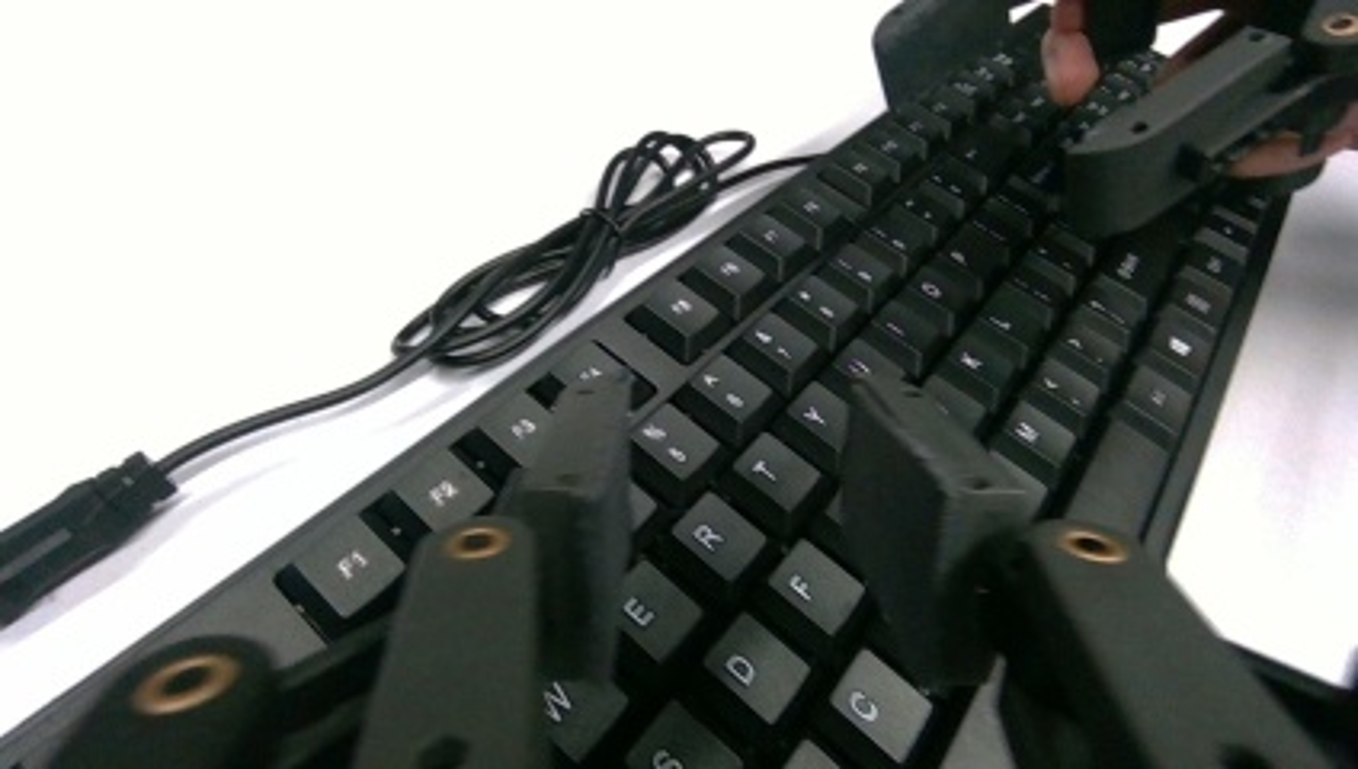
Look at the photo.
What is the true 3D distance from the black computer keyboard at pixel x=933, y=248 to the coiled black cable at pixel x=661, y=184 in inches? Approximately 3.2 in
